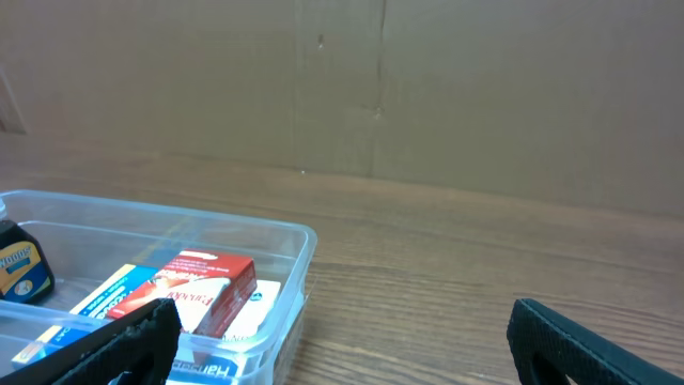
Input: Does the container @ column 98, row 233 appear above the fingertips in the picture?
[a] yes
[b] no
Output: a
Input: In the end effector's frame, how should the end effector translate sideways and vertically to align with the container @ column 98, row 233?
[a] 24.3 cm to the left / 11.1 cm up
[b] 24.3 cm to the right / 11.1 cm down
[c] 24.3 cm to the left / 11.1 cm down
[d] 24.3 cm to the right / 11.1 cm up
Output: c
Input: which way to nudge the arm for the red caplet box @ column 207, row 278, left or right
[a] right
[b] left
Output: b
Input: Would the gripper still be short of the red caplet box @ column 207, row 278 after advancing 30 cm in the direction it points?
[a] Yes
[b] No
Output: b
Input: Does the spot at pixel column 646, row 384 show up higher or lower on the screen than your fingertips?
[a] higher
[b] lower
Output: b
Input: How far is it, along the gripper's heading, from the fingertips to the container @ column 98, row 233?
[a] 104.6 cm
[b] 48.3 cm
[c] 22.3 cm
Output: c
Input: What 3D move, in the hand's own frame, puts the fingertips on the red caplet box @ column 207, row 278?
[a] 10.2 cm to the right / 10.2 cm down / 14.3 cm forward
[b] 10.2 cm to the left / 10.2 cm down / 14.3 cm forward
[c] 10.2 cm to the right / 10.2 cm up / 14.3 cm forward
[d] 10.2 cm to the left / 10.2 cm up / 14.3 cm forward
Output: b
